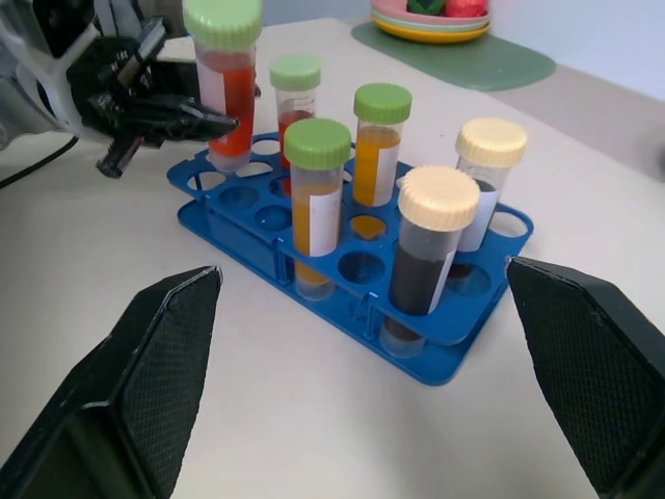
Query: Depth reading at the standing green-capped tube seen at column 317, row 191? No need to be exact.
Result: 22 centimetres
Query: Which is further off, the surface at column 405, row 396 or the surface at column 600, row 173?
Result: The surface at column 600, row 173
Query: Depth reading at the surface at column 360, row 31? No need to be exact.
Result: 70 centimetres
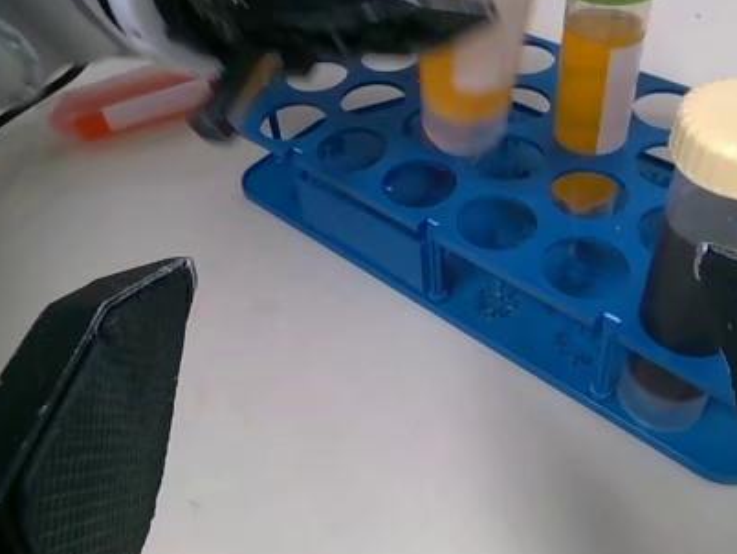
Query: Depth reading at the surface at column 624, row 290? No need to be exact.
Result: 22 centimetres
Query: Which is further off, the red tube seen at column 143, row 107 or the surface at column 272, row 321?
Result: The red tube seen at column 143, row 107
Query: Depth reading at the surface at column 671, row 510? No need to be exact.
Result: 22 centimetres
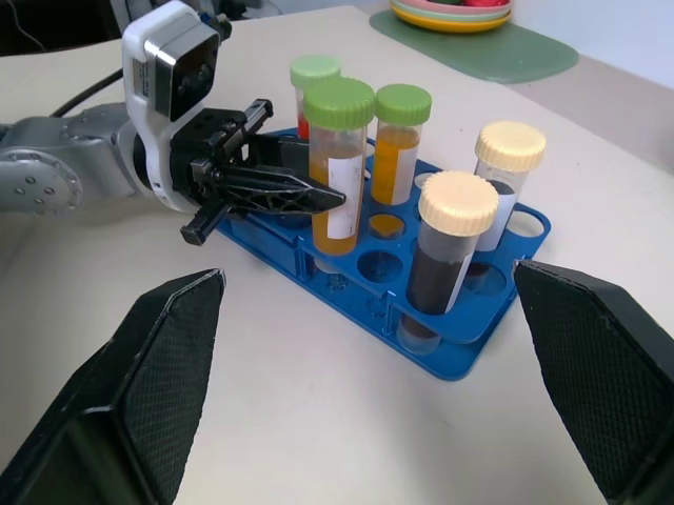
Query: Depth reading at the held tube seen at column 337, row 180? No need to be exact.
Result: 22 centimetres
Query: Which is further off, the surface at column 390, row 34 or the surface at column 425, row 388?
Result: The surface at column 390, row 34
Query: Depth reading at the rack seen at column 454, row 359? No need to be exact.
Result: 25 centimetres
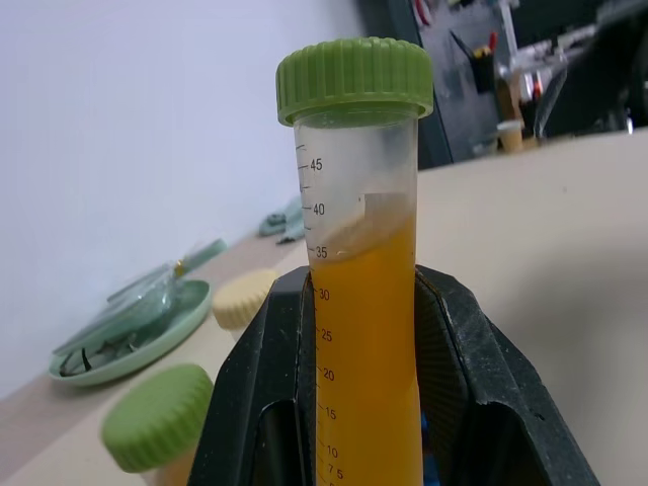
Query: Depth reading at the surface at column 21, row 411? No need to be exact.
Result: 44 centimetres
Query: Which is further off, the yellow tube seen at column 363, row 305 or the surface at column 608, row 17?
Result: The surface at column 608, row 17
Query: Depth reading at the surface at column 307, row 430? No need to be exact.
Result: 6 centimetres
